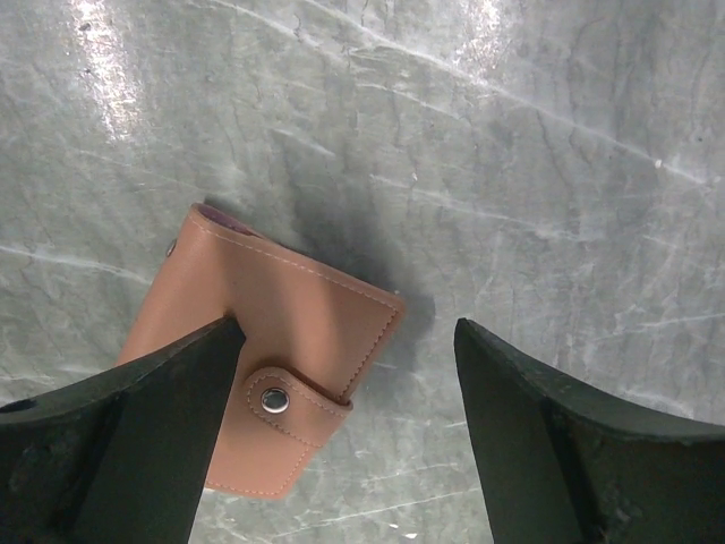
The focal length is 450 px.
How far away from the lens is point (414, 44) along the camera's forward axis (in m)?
0.127

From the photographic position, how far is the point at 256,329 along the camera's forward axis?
0.144 metres

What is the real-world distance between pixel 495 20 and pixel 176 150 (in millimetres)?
101

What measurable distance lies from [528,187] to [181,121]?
112 mm

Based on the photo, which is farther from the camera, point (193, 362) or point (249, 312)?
point (249, 312)

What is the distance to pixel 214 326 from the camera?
0.130m

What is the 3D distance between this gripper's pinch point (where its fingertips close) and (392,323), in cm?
1.0

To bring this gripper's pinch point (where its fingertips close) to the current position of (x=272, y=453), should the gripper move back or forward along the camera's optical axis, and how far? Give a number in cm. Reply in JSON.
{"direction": "forward", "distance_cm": 1.9}

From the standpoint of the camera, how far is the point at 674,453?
0.146 feet

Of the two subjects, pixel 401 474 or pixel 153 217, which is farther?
pixel 401 474

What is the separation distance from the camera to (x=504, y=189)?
149 mm

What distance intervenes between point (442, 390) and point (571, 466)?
4.80 inches

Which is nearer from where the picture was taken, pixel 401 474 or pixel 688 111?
pixel 688 111

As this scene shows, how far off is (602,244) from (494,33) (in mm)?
85

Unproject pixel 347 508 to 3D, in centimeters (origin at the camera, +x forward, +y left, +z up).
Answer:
(21.3, 0.7, -11.2)

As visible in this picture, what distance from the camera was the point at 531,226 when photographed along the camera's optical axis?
0.156 metres

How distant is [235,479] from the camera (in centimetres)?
17.3

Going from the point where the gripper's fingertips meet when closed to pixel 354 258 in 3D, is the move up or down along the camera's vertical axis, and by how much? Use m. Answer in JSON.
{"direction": "up", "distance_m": 0.024}

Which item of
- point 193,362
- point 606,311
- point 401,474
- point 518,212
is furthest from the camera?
point 401,474

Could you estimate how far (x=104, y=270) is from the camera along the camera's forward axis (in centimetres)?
14.7

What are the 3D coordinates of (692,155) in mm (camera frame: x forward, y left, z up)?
(151, -114, 41)

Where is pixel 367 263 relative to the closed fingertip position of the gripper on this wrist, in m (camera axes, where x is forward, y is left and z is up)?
(0.007, -0.001, 0.023)

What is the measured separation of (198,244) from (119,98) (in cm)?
4.7

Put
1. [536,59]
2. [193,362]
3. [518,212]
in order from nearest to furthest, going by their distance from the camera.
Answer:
[193,362] → [536,59] → [518,212]

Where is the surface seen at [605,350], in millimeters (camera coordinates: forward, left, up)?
(186, -103, -32)

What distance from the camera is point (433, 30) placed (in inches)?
4.94

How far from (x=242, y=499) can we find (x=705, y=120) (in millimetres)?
235
